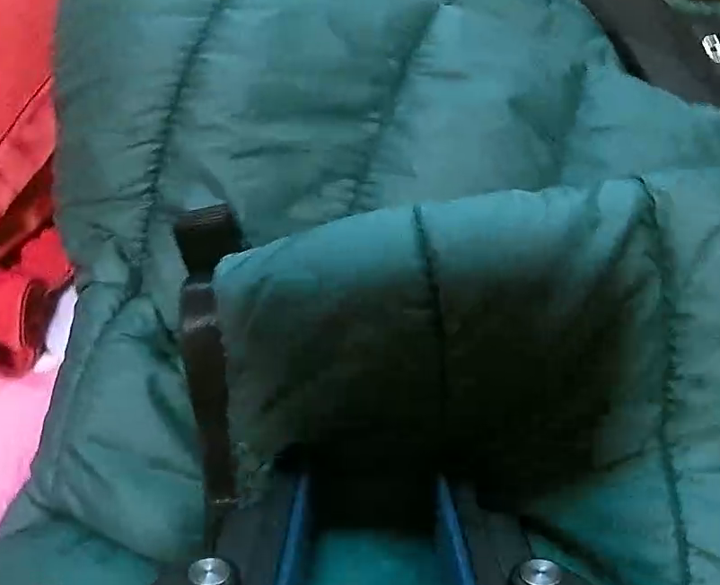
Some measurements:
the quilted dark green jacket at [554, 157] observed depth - 15 centimetres
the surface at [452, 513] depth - 9 centimetres
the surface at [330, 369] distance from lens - 10 centimetres
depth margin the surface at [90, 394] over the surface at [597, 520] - 3 centimetres
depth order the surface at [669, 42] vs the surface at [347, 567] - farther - the surface at [669, 42]
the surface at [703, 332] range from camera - 11 centimetres
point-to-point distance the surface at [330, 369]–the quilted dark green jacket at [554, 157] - 10 centimetres
